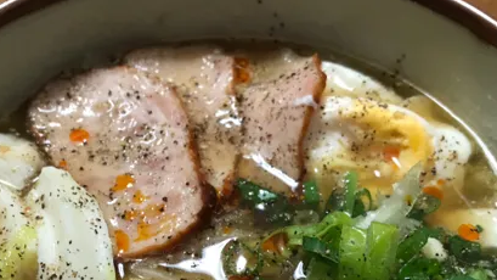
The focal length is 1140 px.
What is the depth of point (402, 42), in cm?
29.6
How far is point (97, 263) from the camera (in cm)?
26.0
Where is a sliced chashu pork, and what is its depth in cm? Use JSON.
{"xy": [125, 154], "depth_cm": 28.8}
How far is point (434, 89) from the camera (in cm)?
29.9
